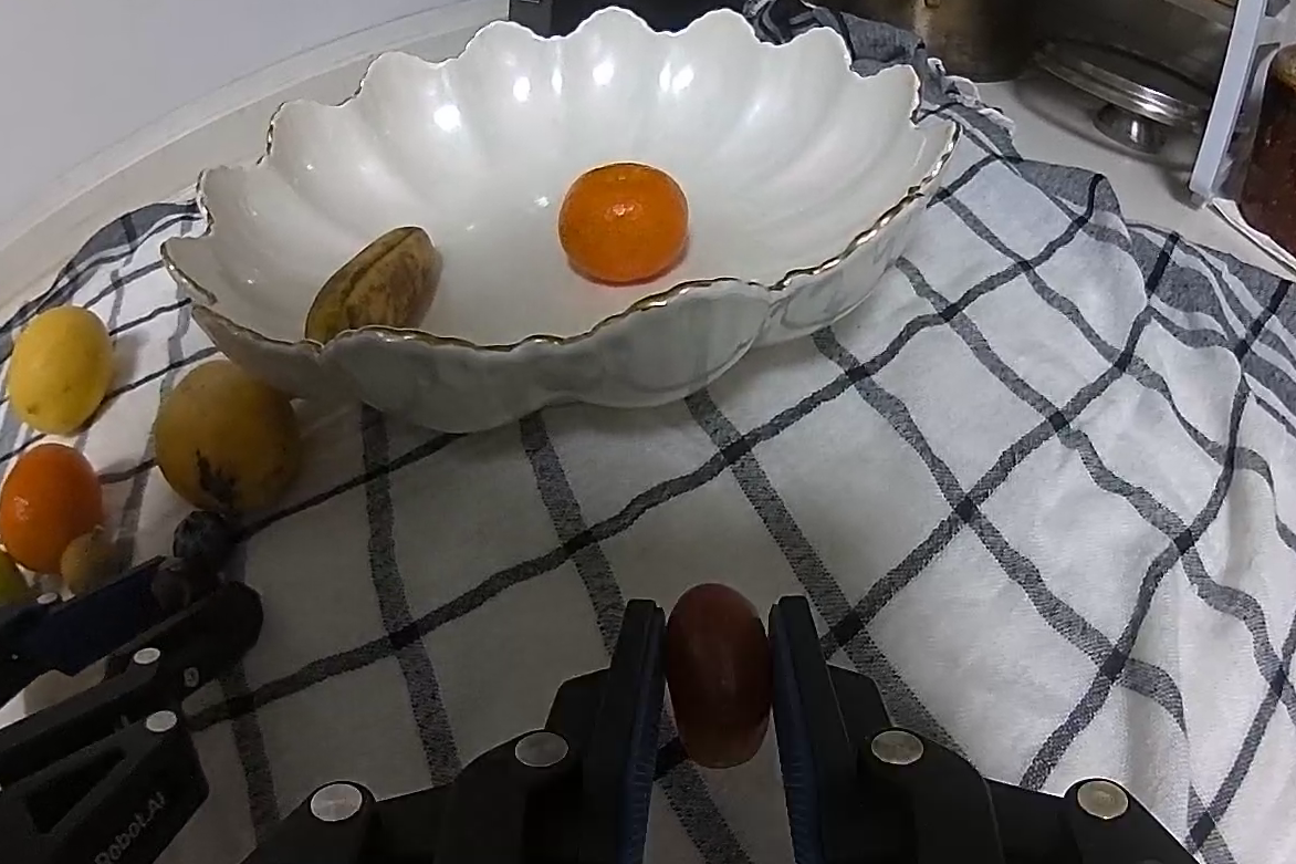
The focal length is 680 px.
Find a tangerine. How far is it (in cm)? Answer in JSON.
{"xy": [622, 225], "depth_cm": 21.9}
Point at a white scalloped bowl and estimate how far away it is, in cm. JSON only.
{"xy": [805, 165], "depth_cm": 27.8}
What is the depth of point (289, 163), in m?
0.243
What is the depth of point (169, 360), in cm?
23.7
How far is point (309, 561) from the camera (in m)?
0.171
